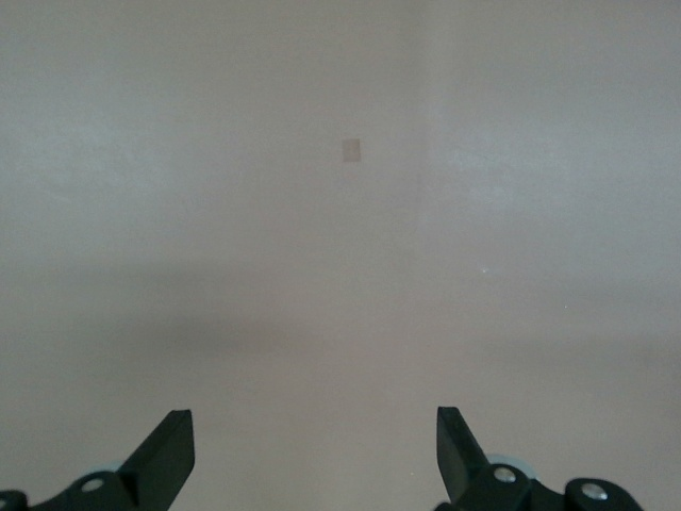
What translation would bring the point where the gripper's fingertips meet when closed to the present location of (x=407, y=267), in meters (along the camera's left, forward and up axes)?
(-0.097, 0.404, 0.052)

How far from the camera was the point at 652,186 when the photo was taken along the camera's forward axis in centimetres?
55.8

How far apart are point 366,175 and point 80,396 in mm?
512

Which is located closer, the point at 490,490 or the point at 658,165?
the point at 490,490

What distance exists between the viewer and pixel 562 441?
0.601 meters

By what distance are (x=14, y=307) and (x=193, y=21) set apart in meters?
0.457

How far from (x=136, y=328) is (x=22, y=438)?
236 mm

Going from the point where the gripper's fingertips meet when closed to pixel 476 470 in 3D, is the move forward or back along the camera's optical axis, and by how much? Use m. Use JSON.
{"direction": "back", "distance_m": 0.052}

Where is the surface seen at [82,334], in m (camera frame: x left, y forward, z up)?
(0.367, 0.574, -0.105)

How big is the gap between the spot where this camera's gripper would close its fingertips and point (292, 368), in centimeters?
43.5

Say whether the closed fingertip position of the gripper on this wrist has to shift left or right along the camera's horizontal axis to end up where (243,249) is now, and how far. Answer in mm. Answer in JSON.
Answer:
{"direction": "left", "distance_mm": 127}

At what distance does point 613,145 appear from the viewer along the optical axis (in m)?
0.551

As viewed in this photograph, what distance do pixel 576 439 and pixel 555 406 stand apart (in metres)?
0.062

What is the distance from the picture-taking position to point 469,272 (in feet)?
1.870

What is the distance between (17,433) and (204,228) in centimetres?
40.7

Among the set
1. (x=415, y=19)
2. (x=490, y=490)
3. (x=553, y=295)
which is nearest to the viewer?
(x=490, y=490)

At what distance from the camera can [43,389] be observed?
582 mm

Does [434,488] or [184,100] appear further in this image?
[434,488]

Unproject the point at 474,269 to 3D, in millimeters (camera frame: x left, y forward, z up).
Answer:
(-180, 570, -13)

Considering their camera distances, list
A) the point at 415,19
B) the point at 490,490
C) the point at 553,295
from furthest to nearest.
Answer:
the point at 553,295 → the point at 415,19 → the point at 490,490

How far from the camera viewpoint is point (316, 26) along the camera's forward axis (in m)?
0.528

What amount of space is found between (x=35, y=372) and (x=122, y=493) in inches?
24.42

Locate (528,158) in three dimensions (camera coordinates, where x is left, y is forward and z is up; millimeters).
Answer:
(-248, 552, 137)

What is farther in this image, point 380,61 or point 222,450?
point 222,450

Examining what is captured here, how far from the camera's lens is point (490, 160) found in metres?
0.552

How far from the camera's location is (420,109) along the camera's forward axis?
54.3 cm

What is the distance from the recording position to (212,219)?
558mm
